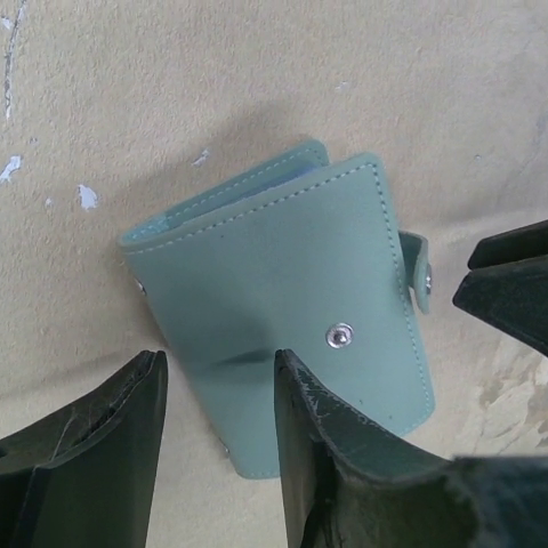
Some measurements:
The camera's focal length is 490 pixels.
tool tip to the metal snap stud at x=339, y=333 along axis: 10 millimeters
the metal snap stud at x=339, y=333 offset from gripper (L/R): 38 millimeters to the right
